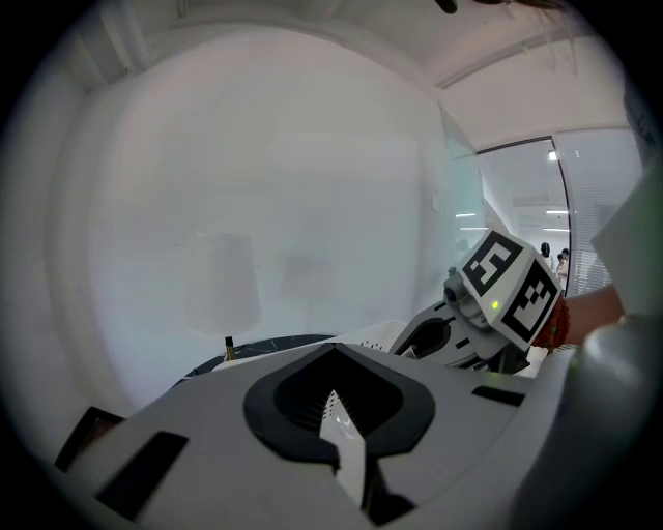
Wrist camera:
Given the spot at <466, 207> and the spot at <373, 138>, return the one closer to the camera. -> the spot at <373, 138>
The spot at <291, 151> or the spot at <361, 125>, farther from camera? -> the spot at <361, 125>
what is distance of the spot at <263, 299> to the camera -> 553 mm
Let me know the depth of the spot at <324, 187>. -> 602 mm
